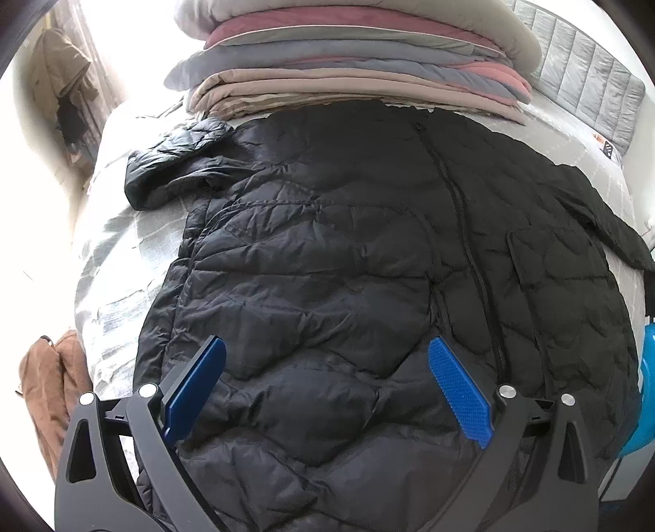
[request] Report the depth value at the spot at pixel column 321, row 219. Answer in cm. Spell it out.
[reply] Twenty-three centimetres
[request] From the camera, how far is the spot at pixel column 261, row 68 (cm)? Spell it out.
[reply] Forty-one centimetres
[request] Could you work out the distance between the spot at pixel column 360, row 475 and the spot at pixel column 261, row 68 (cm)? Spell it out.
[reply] Sixty-four centimetres
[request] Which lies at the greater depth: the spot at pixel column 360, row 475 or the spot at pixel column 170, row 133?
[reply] The spot at pixel column 170, row 133
